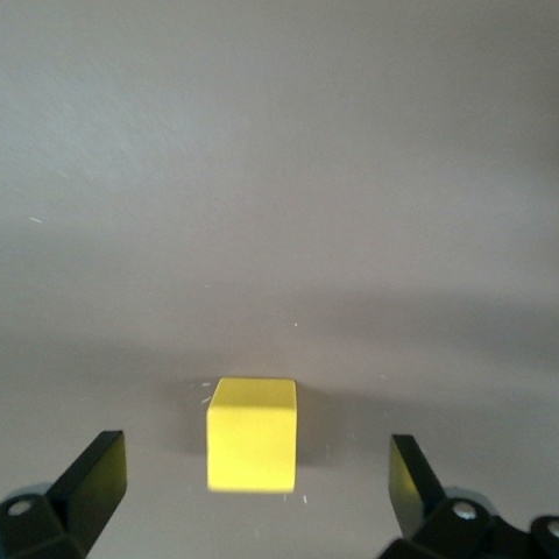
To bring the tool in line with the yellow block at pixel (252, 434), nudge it left.
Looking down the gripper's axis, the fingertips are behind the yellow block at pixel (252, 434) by 8.0cm.
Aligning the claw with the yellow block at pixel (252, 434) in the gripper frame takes 1.0cm left and 3.4cm down.
